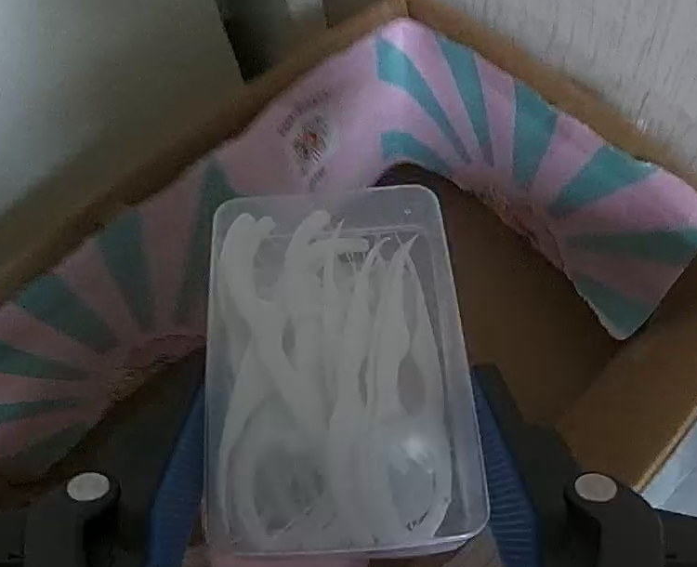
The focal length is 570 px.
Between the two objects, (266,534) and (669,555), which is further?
(266,534)

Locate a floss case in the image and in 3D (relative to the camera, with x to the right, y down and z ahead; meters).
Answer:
(338, 368), at (-0.002, 0.017, 0.112)

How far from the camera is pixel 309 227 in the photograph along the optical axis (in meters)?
0.12

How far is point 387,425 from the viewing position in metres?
0.11

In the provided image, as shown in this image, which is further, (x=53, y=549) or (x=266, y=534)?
(x=266, y=534)

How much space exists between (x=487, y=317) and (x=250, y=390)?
6.14 inches

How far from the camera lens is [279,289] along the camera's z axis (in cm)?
11.9

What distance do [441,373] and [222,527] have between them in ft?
0.17

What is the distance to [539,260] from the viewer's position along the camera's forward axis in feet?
0.82

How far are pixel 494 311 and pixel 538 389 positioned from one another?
3.9cm

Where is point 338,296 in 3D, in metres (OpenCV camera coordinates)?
(-0.002, 0.003, 0.118)

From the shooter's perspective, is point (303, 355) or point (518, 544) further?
point (303, 355)

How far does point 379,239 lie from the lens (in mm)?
124

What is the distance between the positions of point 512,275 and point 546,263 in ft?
0.06

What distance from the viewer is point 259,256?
122mm

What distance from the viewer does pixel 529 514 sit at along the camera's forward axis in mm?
77

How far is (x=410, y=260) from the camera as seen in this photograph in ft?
0.40

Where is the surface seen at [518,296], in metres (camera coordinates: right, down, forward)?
(0.075, 0.007, 0.247)
